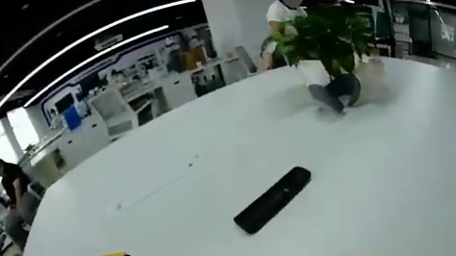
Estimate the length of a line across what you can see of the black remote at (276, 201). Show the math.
Physical span ≈ 3.8 cm
Opposite edges: (267, 190), (282, 208)
Span in pixels = √((282 − 267)² + (208 − 190)²) = 23 px
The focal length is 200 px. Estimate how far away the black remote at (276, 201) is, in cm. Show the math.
Distance from the camera = focal length × physical span / span in pixels = 200 × 3.8 / 23 = 33.0 cm
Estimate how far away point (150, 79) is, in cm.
275.0
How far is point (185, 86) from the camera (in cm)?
240.6
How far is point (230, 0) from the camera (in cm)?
229.7
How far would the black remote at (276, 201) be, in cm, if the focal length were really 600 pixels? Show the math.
Distance from the camera = focal length × physical span / span in pixels = 600 × 3.8 / 23 = 99.1 cm
